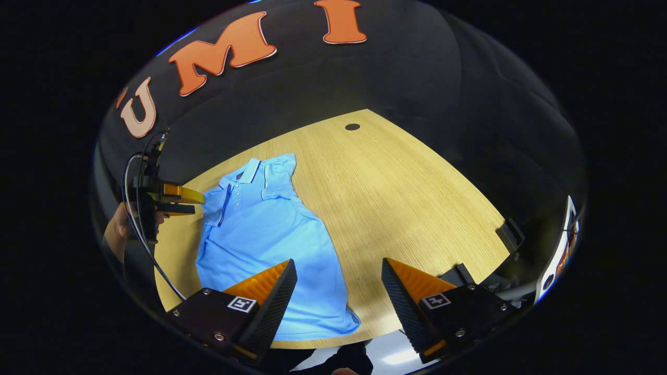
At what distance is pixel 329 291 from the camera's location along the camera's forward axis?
0.219 meters

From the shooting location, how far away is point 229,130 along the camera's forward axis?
0.492 m

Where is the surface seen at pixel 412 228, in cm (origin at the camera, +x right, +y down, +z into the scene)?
(14.0, 7.4, 26.6)

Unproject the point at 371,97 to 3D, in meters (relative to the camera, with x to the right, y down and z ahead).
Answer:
(0.154, -0.439, 0.567)

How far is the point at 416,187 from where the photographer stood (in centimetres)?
32.2

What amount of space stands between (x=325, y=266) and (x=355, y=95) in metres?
0.645

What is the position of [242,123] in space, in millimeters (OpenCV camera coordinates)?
(-332, -282, 490)

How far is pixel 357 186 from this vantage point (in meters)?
0.359

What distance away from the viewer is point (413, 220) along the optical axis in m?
0.276

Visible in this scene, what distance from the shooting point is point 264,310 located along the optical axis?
0.207 feet

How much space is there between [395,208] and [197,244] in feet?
1.692

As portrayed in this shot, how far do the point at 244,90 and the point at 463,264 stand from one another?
0.738 m

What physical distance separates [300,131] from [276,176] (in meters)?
0.282

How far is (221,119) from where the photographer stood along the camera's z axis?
436 mm

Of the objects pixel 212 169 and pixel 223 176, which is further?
pixel 212 169

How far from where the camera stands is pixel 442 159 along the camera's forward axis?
355mm

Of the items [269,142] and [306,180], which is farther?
[269,142]

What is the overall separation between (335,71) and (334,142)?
302 mm

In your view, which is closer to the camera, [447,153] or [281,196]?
[281,196]

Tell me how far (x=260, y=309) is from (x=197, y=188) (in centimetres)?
69.1

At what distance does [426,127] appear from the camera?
63.8cm

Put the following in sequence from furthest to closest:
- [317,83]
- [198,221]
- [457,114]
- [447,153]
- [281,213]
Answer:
[447,153] > [457,114] > [317,83] > [198,221] > [281,213]

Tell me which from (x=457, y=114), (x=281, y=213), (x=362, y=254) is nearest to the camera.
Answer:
(x=362, y=254)
